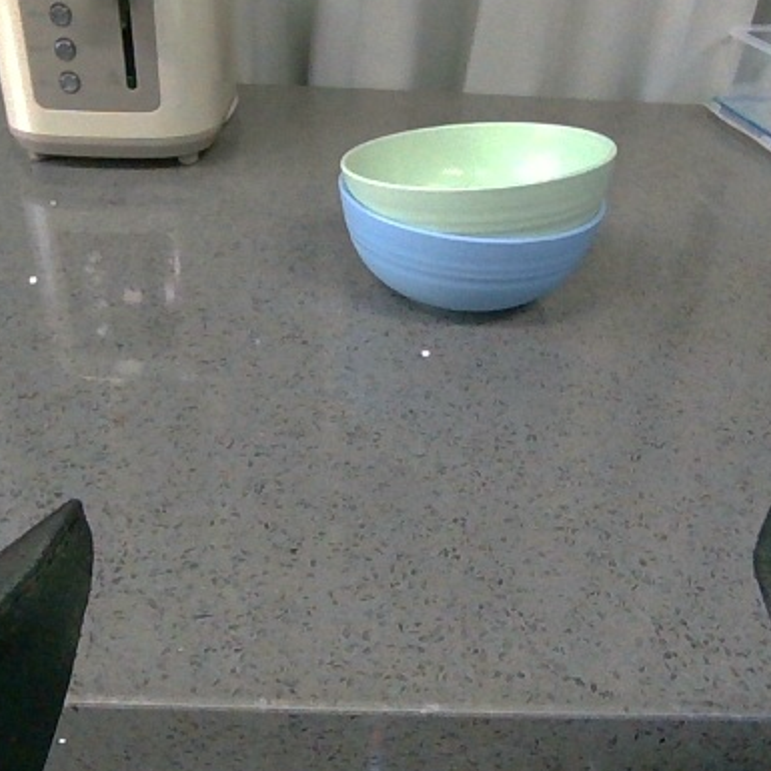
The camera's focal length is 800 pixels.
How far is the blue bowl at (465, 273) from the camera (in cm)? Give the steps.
Physical size ≈ 10.9 cm
Opposite edges: (353, 240), (578, 263)
Size in the image = √((578 − 353)² + (263 − 240)²) = 226 px
Distance = focal length × physical size ÷ size in the image = 800 × 10.9 ÷ 226 = 38.6 cm
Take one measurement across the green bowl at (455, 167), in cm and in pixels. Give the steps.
Physical size ≈ 12.1 cm
Opposite edges: (345, 179), (607, 179)
Size in the image = 607 − 345 = 262 px
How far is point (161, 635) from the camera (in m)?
0.239
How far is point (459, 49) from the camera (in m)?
0.792
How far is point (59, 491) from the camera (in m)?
0.289
